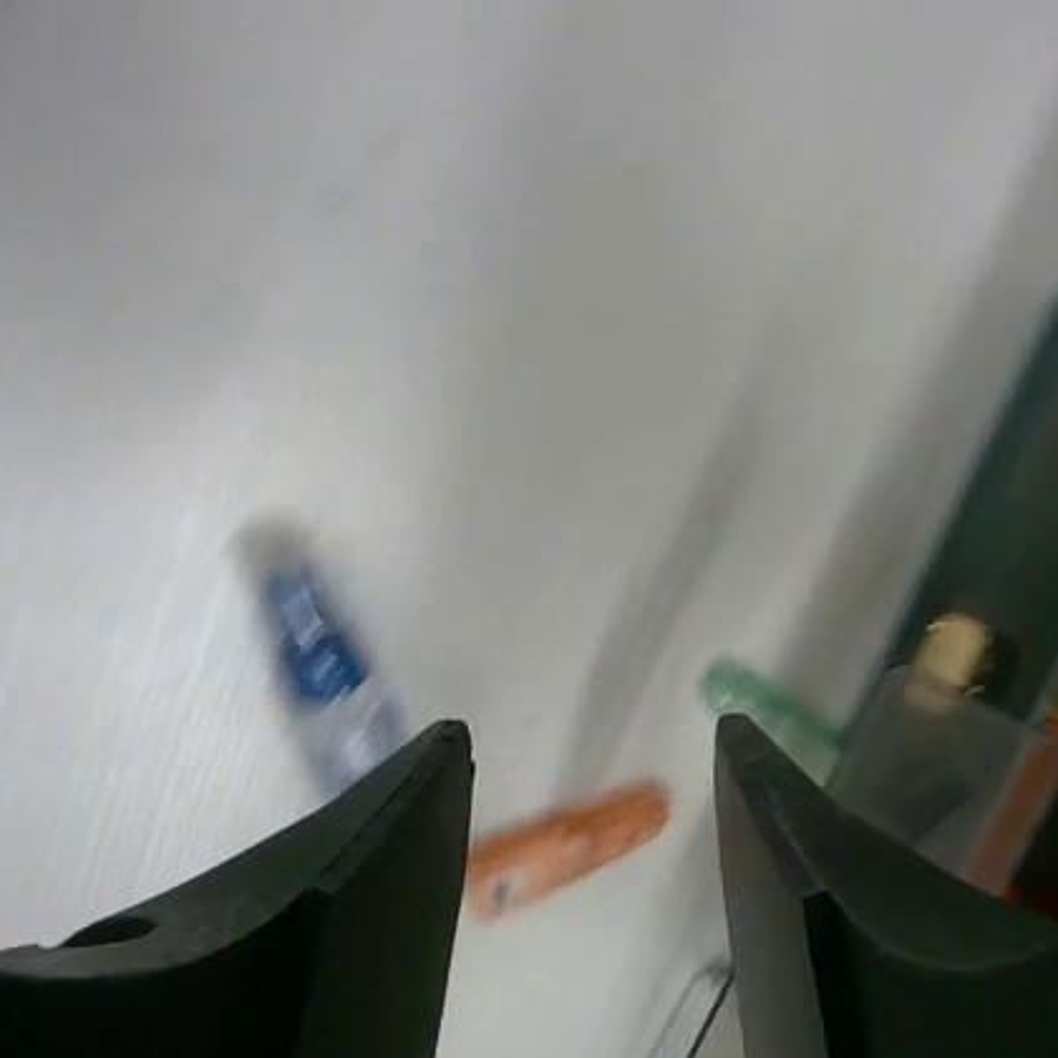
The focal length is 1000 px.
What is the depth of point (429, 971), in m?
0.117
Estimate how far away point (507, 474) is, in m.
0.318
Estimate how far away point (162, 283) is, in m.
0.253
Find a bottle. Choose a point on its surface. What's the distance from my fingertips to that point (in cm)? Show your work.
Where the fingertips would meet: at (592, 740), depth ≈ 14.9 cm
Bottle: at (338, 699), depth ≈ 31.1 cm
Ahead = object depth - fingertip depth = 31.1 - 14.9 = 16.2 cm
Right of the fingertips ≈ -8.5 cm
Down from the fingertips ≈ 0.8 cm
Straight-line distance = √(ahead² + right² + down²) = √(16.2² + (-8.5)² + 0.8²) = 18.3 cm
